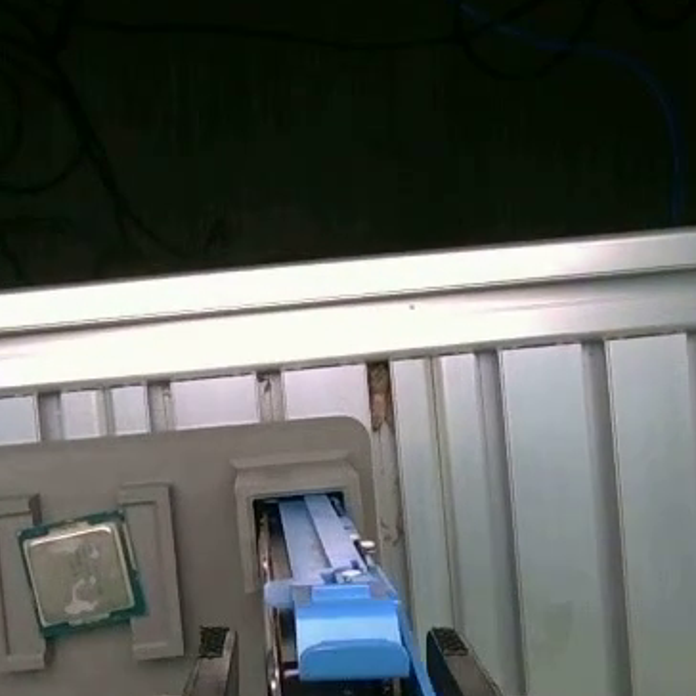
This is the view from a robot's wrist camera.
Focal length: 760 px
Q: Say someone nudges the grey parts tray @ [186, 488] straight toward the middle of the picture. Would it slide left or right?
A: right
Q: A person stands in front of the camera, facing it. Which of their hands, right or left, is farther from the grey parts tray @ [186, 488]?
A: left
